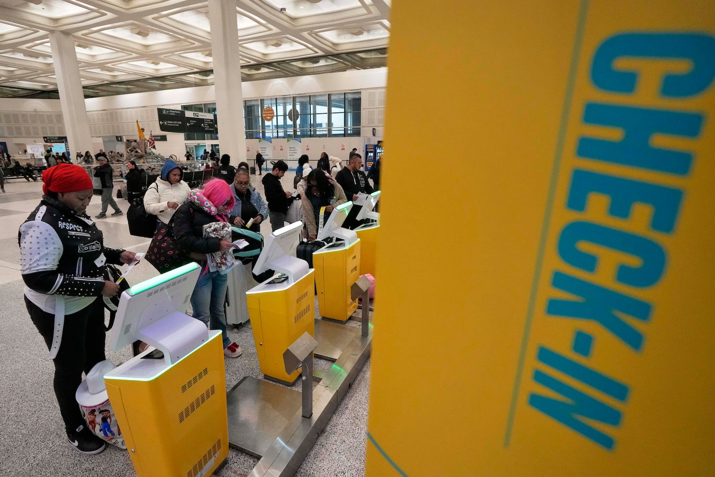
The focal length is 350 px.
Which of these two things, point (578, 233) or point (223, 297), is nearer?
point (578, 233)

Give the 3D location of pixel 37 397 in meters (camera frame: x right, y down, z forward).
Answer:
(-2.31, 1.15, 2.50)

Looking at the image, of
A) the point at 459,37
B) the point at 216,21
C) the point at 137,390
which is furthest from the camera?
the point at 216,21

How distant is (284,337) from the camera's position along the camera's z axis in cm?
255

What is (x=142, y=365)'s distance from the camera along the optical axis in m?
1.53

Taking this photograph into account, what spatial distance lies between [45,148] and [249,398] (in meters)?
28.6

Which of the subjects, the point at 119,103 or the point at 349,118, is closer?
the point at 349,118

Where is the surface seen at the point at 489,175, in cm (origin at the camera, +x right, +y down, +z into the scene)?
(21, -10, 55)

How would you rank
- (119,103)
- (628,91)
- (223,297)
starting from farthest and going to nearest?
(119,103) > (223,297) > (628,91)

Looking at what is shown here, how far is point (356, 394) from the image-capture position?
2.66 meters

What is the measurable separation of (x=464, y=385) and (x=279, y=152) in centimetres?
2180

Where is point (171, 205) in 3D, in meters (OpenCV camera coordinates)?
(-2.11, -0.37, 3.92)

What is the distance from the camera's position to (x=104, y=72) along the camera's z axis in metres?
23.7

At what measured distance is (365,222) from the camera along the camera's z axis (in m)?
5.15

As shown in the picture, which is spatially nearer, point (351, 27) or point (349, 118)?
point (351, 27)

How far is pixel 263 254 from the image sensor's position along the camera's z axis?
243 centimetres

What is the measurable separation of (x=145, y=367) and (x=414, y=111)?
5.19 ft

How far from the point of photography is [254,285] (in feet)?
12.0

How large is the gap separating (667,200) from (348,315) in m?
3.44

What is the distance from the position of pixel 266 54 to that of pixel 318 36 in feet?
15.6

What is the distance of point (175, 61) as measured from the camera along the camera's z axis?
62.4 ft

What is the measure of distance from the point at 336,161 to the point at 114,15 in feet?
38.8

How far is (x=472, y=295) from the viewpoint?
614mm
